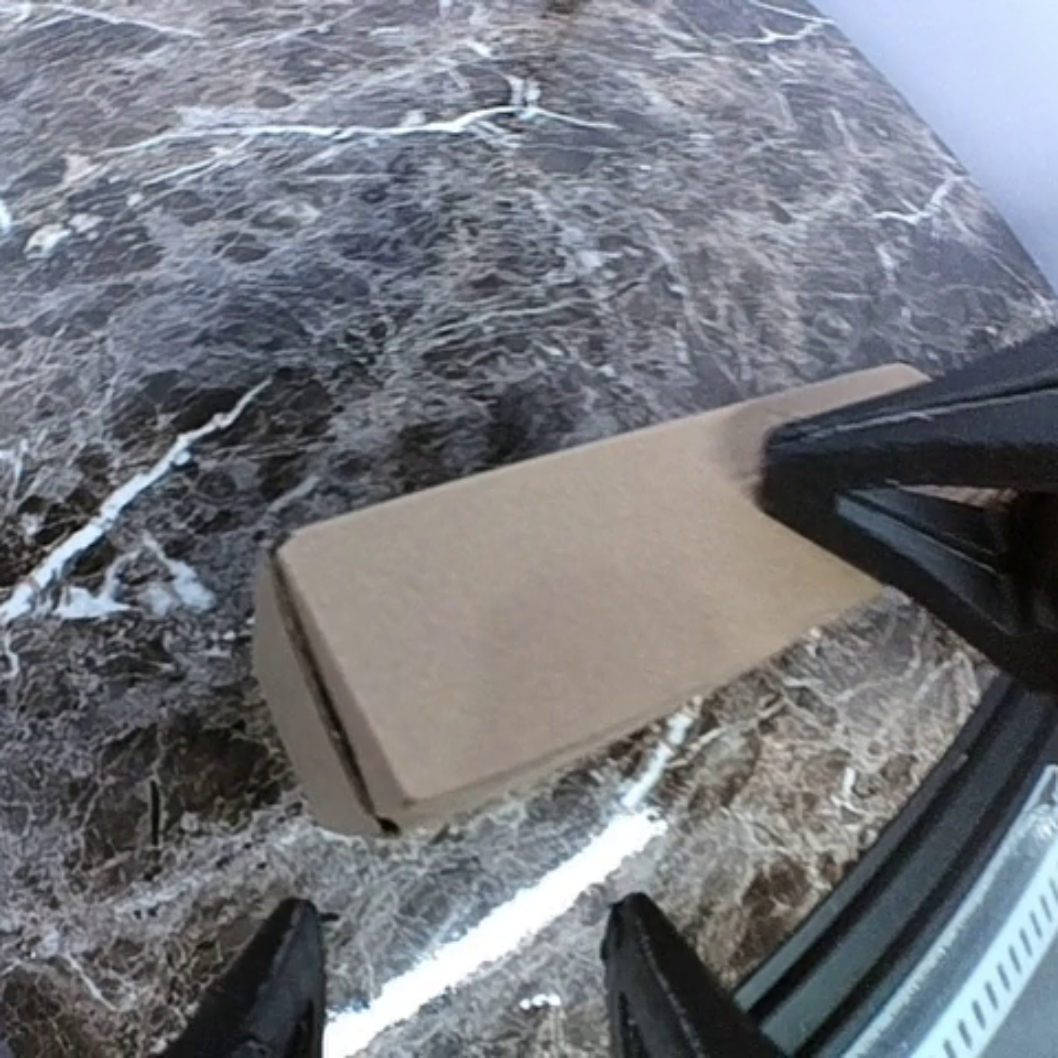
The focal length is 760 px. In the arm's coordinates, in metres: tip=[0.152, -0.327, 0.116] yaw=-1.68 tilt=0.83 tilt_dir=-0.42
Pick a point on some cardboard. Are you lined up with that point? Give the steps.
Cardboard: at (468, 633)
Going straight down, the gripper lands at: (347, 872)
Offset right in the picture ≈ 0.001 m
Offset up in the picture ≈ 0.043 m
Picture right, in the arm's axes = (cos(yaw), sin(yaw)) = (cos(-1.68), sin(-1.68)) = (-0.109, -0.994)
Picture up, in the arm's axes = (-sin(yaw), cos(yaw)) = (0.994, -0.109)
Move = offset right * picture right + offset up * picture up = 0.001 * (-0.109, -0.994) + 0.043 * (0.994, -0.109) = (0.043, -0.006) m
New position = tip + move = (0.152, -0.327) + (0.043, -0.006) = (0.195, -0.333) m
Length of the move = sqrt(0.043^2 + (-0.006)^2) = 0.043 m
Lined up (within 0.02 m)? 0.043 >= 0.02, so no
